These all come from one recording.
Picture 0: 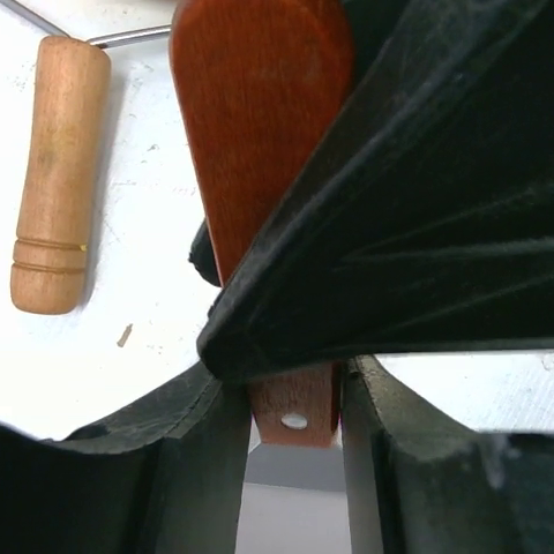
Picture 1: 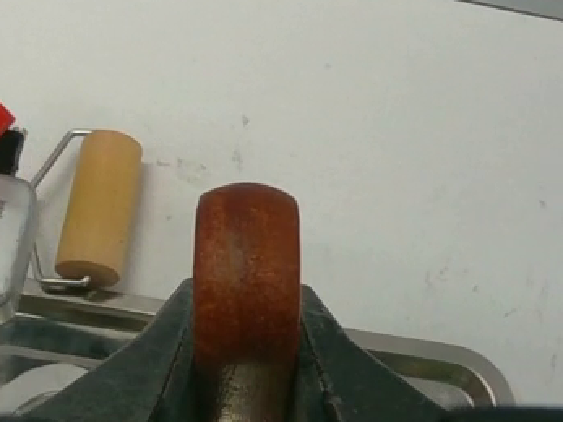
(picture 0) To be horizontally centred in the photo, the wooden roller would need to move right.
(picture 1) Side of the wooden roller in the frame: left.
